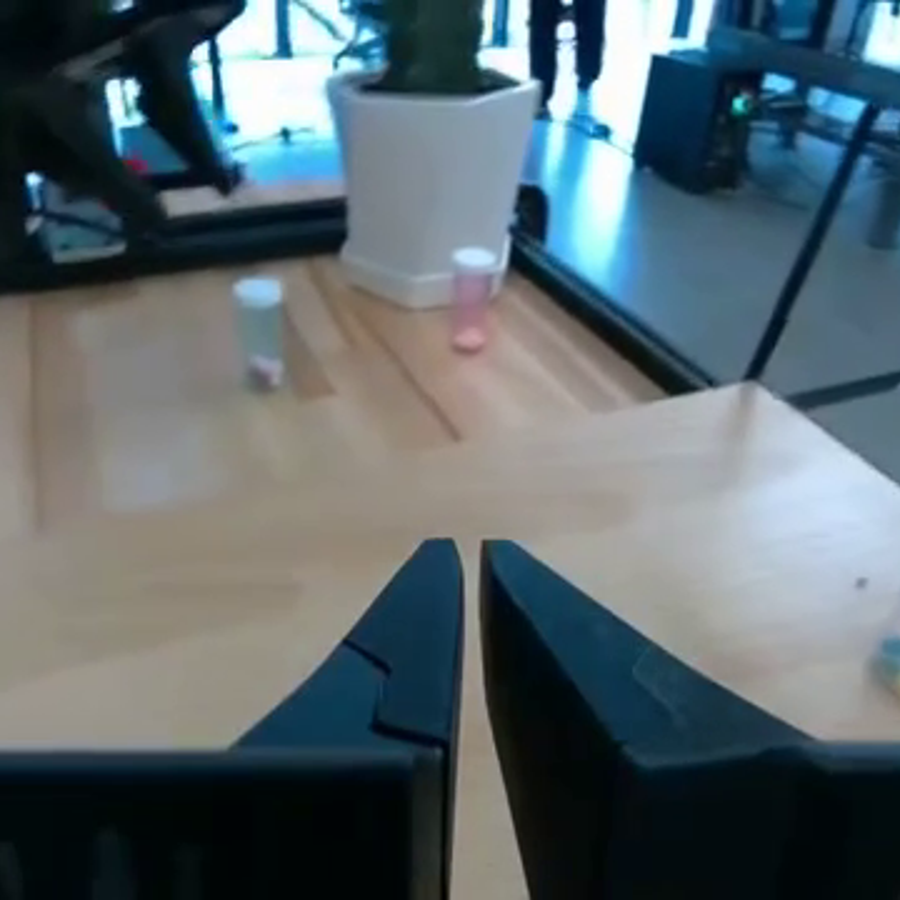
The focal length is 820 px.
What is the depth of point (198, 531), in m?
0.307
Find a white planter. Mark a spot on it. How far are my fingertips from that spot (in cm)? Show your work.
Where the fingertips would meet: at (488, 592), depth ≈ 10.9 cm
White planter: at (431, 148), depth ≈ 50.3 cm
Ahead = object depth - fingertip depth = 50.3 - 10.9 = 39.4 cm
Right of the fingertips ≈ 0.3 cm
Down from the fingertips ≈ -20.6 cm
Straight-line distance = √(ahead² + right² + down²) = √(39.4² + 0.3² + (-20.6)²) = 44.5 cm
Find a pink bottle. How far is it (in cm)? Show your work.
Location: (471, 261)
Opposite edges: (470, 351), (475, 249)
Apparent span = √((475 - 470)² + (351 - 249)²) = 102 px
Actual span ≈ 6.5 cm
Depth = focal length × actual span / apparent span = 820 × 6.5 / 102 = 52.3 cm
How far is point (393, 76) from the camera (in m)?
0.520
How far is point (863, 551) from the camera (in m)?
0.305
